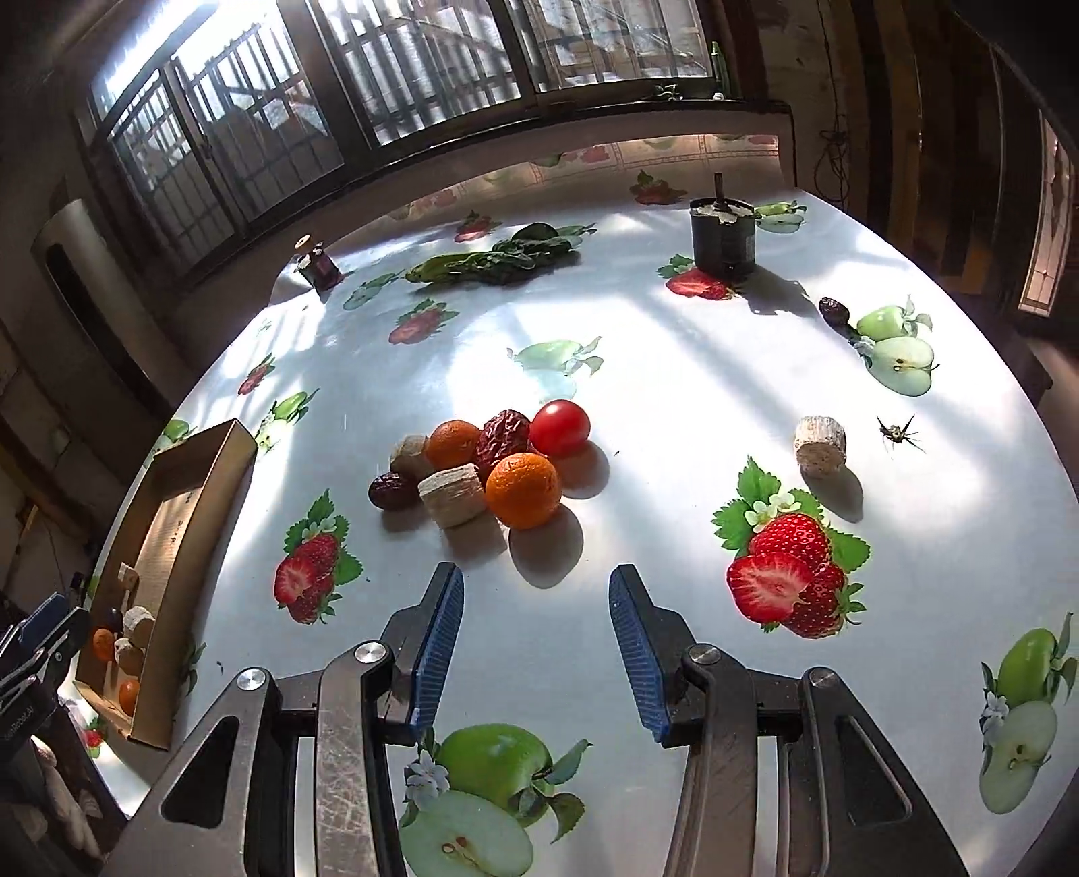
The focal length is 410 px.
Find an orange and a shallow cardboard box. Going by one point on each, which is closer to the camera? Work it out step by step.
Orange: at (522, 491), depth ≈ 18.9 cm
Shallow cardboard box: at (200, 494), depth ≈ 25.8 cm
Depths: 18.9 < 25.8
Closer to the camera: orange
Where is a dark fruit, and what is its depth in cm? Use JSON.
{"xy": [391, 491], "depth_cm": 22.7}
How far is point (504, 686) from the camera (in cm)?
16.0
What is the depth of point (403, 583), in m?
0.206
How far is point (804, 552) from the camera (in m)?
0.156
